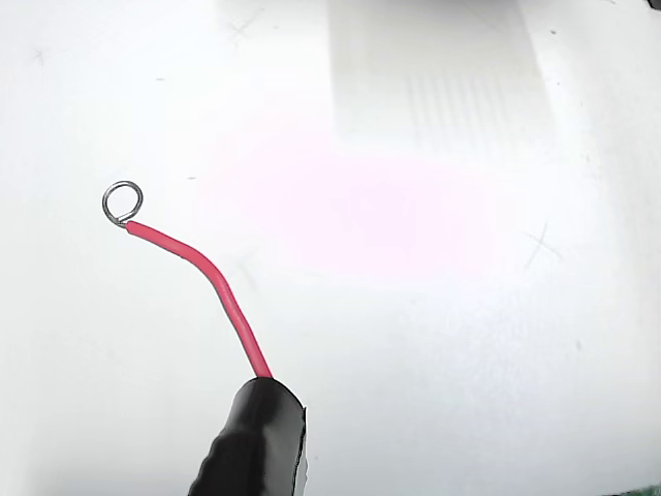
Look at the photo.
Is the spot at pixel (119, 307) more in the foreground than the spot at pixel (541, 29)?
(A) No
(B) Yes
B
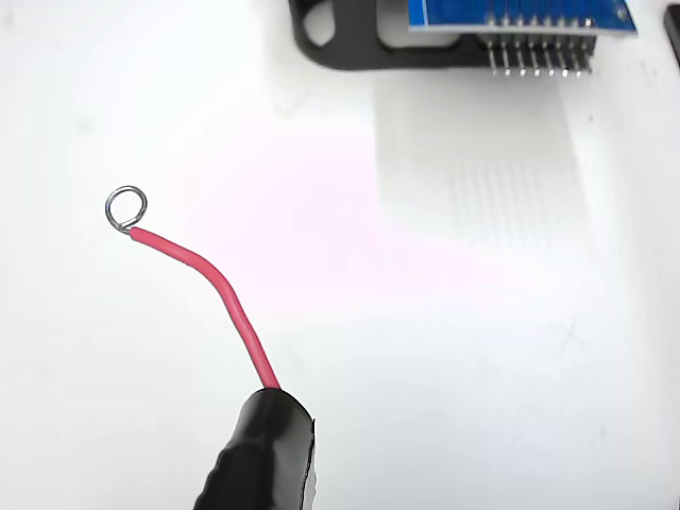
Is the spot at pixel (242, 23) more in the foreground than the spot at pixel (401, 190)?
(A) Yes
(B) No
B
